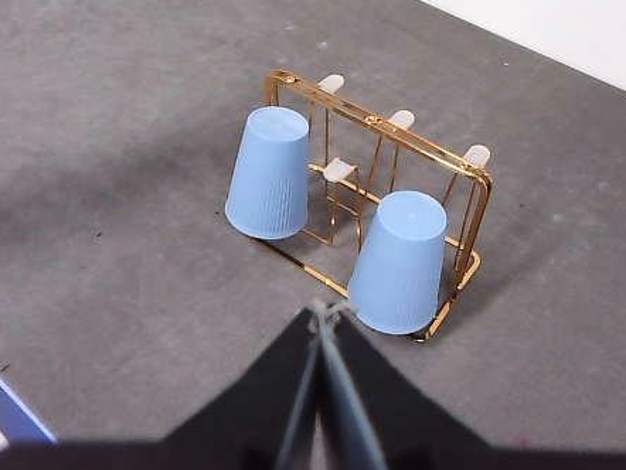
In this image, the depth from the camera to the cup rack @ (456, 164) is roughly 49.8 cm.
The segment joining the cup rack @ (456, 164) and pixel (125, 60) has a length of 52.0 cm.
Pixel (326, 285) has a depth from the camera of 62.9 cm.
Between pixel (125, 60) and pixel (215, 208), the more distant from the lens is pixel (125, 60).
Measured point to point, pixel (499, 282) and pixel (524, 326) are 5.2 cm apart.
